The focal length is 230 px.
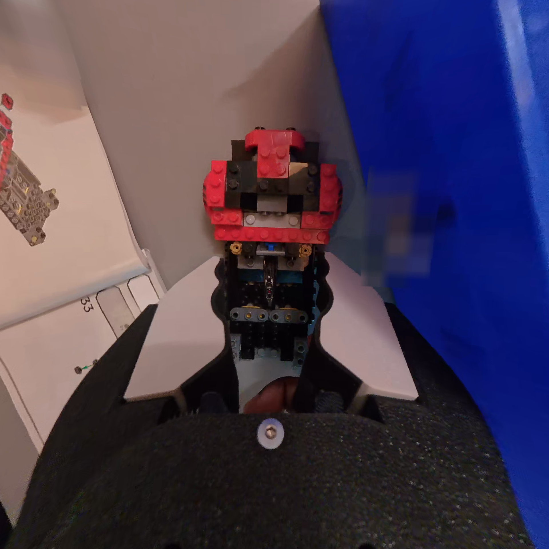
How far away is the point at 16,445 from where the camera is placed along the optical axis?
0.16 metres

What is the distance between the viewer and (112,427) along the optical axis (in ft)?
0.18

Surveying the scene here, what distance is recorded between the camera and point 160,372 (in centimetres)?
6.6

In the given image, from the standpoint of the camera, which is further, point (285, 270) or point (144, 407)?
point (285, 270)

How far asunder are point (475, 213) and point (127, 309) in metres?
0.18

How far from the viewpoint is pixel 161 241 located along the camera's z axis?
5.74 inches

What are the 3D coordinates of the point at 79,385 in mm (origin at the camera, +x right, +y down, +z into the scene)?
(-53, 30, 63)

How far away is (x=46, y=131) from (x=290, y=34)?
15.6cm

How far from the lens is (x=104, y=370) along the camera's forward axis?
0.218ft

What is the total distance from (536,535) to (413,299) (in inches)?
3.07

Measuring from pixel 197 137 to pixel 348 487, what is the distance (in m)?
0.17

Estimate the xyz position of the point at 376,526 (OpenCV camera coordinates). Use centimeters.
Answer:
(1.7, 4.2, 3.8)

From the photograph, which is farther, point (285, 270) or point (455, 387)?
point (285, 270)

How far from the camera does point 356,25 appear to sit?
0.295 feet

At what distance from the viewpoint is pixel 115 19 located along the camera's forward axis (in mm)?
133

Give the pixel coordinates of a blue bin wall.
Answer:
(445, 208)

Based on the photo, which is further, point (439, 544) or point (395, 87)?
point (395, 87)

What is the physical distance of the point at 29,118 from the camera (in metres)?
0.14
